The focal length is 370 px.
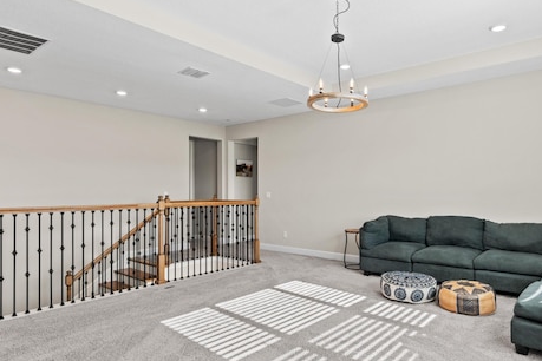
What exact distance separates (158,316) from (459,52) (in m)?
4.78

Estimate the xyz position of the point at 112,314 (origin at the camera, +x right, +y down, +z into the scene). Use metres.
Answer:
(-1.59, 1.37, 3.84)

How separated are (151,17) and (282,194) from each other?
459cm

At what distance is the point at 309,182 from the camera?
720 centimetres

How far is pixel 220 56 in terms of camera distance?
14.5 ft

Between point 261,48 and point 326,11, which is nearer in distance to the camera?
point 326,11

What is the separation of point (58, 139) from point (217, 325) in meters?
4.70

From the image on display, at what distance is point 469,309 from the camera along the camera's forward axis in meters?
3.49

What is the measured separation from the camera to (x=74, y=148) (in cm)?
665

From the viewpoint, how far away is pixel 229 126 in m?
8.95

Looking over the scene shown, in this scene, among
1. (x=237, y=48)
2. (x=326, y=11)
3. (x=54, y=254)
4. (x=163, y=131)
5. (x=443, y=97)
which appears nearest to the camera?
(x=326, y=11)

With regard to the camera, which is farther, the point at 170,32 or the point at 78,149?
the point at 78,149

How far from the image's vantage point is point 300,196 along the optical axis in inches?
290

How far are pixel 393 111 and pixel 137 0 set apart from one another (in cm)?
412

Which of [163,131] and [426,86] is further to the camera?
[163,131]

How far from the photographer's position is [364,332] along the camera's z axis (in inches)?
127

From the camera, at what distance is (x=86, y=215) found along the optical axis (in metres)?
7.03

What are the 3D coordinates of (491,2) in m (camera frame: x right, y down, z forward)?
(2.13, -1.71, 3.40)

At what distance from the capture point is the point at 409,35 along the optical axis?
416 cm

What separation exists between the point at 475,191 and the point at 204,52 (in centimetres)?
415

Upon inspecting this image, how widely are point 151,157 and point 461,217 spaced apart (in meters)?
5.87

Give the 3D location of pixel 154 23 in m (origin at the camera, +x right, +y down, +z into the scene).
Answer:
(-1.14, -1.55, 3.77)

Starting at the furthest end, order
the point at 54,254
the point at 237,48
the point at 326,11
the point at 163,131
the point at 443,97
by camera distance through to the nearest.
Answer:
1. the point at 163,131
2. the point at 54,254
3. the point at 443,97
4. the point at 237,48
5. the point at 326,11
